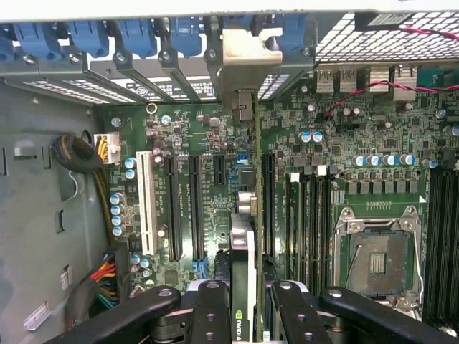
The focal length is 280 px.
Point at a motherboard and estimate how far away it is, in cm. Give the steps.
Position in the image: (216, 178)
Edge pixels: (110, 175), (431, 199)
Size in the image = sqrt((431 - 110)**2 + (199 - 175)**2) = 322 px
Actual size ~ 27.7 cm
Distance = focal length * actual size / size in the image = 280 * 27.7 / 322 = 24.1 cm
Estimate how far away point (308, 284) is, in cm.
24.8
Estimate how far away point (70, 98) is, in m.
0.18
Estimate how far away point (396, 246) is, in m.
0.24
